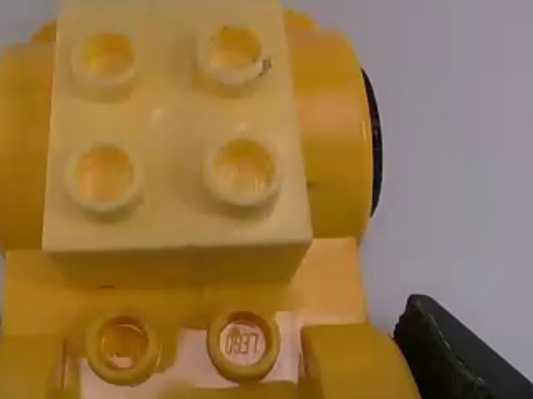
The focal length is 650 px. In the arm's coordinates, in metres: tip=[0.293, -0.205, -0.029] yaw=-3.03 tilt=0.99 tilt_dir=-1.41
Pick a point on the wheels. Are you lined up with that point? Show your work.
Wheels: at (374, 139)
Spot straight below the gripper: (178, 340)
Error right in the picture ~ 0.031 m
Error up in the picture ~ 0.027 m
Picture right, in the arm's axes = (cos(yaw), sin(yaw)) = (cos(-3.03), sin(-3.03)) = (-0.994, -0.111)
Picture up, in the arm's axes = (-sin(yaw), cos(yaw)) = (0.111, -0.994)
Move = error right * picture right + error up * picture up = 0.031 * (-0.994, -0.111) + 0.027 * (0.111, -0.994) = (-0.028, -0.030) m
New position = tip + move = (0.293, -0.205) + (-0.028, -0.030) = (0.265, -0.235) m
Length of the move = sqrt((-0.028)**2 + (-0.030)**2) = 0.041 m
Lined up (within 0.02 m)? 0.041 >= 0.02, so no
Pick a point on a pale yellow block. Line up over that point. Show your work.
Pale yellow block: at (177, 115)
Spot straight below the gripper: (178, 340)
Error right in the picture ~ 0.002 m
Error up in the picture ~ 0.022 m
Picture right, in the arm's axes = (cos(yaw), sin(yaw)) = (cos(-3.03), sin(-3.03)) = (-0.994, -0.111)
Picture up, in the arm's axes = (-sin(yaw), cos(yaw)) = (0.111, -0.994)
Move = error right * picture right + error up * picture up = 0.002 * (-0.994, -0.111) + 0.022 * (0.111, -0.994) = (0.000, -0.022) m
New position = tip + move = (0.293, -0.205) + (0.000, -0.022) = (0.293, -0.227) m
Length of the move = sqrt(0.000**2 + (-0.022)**2) = 0.022 m
Lined up before moving (within 0.02 m)? 0.022 >= 0.02, so no
